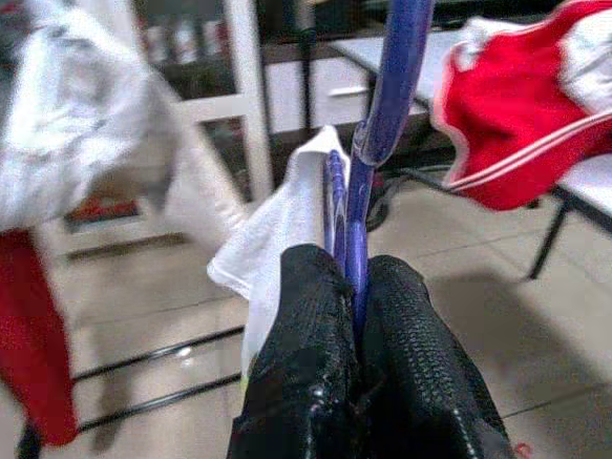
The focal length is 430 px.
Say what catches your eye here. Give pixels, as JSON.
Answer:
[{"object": "purple hanger", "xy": [385, 97]}]

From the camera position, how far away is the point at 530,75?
42.0 centimetres

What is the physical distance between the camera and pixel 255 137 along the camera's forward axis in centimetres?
121.8

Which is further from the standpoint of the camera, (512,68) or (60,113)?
(60,113)

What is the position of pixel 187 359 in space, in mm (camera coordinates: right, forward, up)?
(-290, 1041, -317)

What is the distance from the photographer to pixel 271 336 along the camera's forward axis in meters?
0.068

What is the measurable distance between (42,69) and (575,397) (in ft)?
3.698

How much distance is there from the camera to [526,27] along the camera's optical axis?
19.16 inches

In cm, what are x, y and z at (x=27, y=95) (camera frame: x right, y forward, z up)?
(-36.2, 55.6, 17.5)

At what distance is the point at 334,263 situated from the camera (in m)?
0.086

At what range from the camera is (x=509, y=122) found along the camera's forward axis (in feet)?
1.107

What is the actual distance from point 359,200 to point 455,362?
3.5 cm

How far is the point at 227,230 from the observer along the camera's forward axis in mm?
647

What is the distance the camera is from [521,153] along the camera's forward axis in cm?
31.5

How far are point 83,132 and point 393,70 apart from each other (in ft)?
1.985

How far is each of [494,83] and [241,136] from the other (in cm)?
89.6

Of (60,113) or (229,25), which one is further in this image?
(229,25)
